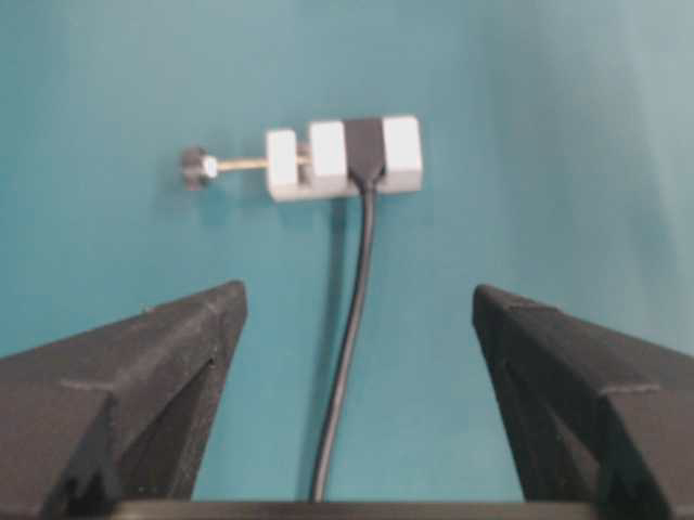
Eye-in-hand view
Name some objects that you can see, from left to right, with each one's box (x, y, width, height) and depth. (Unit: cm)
1. white plastic clamp block: [266, 116, 157, 86], 28.7 cm
2. black cable: [310, 186, 66, 316], 25.9 cm

